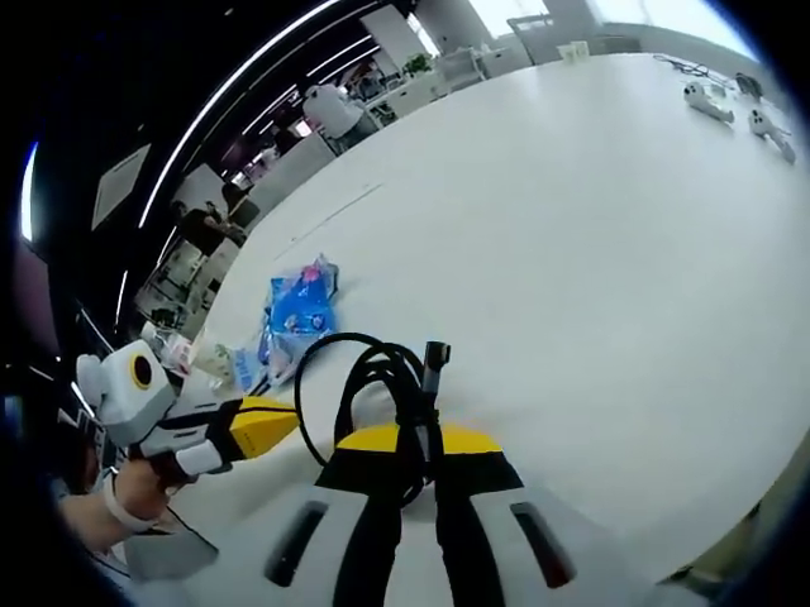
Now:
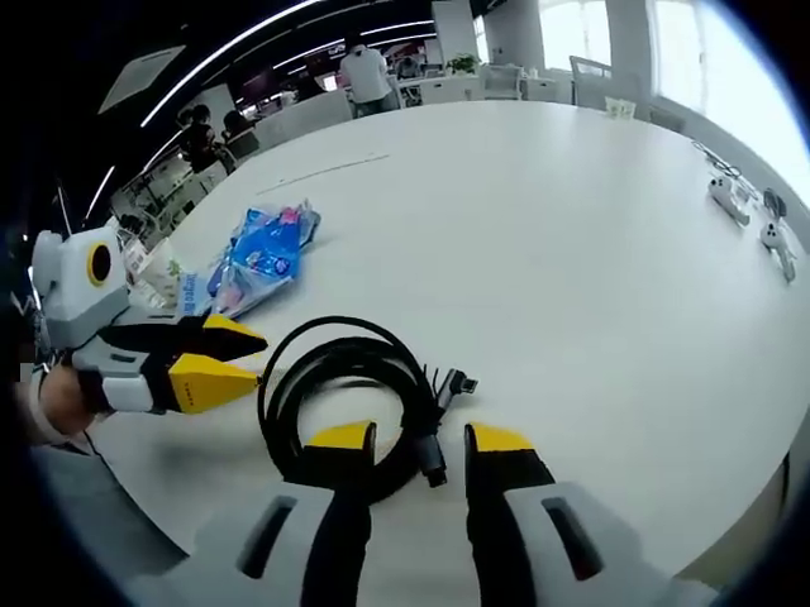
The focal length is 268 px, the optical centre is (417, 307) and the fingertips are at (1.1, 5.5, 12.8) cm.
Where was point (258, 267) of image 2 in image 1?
[298, 328]
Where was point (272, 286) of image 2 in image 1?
[315, 342]
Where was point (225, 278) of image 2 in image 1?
[272, 346]
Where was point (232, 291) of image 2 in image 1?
[281, 356]
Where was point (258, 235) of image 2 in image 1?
[288, 299]
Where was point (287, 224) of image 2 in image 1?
[311, 281]
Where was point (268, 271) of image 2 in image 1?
[308, 329]
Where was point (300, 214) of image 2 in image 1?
[319, 269]
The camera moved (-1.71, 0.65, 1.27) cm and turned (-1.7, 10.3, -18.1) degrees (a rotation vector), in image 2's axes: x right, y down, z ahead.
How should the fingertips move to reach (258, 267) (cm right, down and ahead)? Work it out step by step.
Same point in image 1: (298, 328)
Lens distortion: too large to triangulate
Depth ~ 22.2 cm
Right of the camera ~ -15.3 cm
Down from the camera ~ -3.9 cm
Offset = (right, down, depth) - fingertips = (-15.3, -3.9, 22.2) - (1.1, 5.5, 12.8) = (-16.4, -9.4, 9.4) cm
Between the fingers? no
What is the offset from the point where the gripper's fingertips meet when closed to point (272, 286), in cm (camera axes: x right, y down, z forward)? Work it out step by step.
Same point in image 1: (315, 342)
Lens distortion: too large to triangulate
Depth ~ 21.0 cm
Right of the camera ~ -12.8 cm
Down from the camera ~ -1.9 cm
Offset = (right, down, depth) - fingertips = (-12.8, -1.9, 21.0) - (1.1, 5.5, 12.8) = (-13.9, -7.4, 8.2) cm
Between the fingers? no
